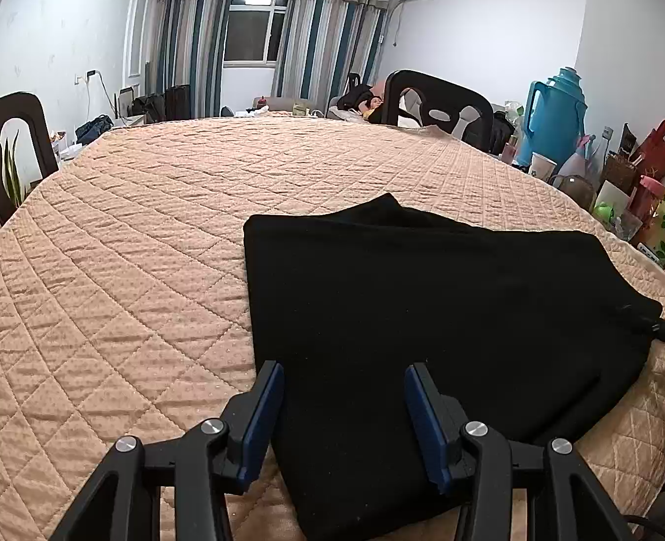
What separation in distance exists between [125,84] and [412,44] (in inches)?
134.66

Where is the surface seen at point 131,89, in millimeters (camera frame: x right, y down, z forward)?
(-2244, -2060, 2400)

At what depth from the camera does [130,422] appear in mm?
96

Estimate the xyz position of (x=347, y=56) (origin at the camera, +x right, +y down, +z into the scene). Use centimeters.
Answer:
(18.5, -304.6, 354.1)

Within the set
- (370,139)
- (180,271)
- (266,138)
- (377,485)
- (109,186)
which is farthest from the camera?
(370,139)

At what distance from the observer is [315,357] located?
0.135 meters

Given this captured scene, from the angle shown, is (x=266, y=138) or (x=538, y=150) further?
(x=538, y=150)

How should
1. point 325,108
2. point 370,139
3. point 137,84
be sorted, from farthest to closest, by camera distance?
1. point 325,108
2. point 137,84
3. point 370,139

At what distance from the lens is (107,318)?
13.6 cm

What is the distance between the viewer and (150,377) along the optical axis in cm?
11.6

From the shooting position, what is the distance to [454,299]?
176mm

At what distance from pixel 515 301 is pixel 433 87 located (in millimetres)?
789

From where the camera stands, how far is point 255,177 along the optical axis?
0.308 metres

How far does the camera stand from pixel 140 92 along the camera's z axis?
2.753m

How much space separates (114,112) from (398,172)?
10.416 ft

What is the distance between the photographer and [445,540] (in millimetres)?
75

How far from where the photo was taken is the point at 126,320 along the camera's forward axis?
0.138 meters

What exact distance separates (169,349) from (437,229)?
0.211 m

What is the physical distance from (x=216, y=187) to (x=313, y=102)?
4199 mm

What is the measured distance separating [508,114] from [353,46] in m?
3.755

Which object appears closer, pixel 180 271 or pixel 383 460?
pixel 383 460

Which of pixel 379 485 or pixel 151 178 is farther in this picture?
pixel 151 178

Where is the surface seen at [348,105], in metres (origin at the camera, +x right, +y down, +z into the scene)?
(0.166, -1.911, 3.159)
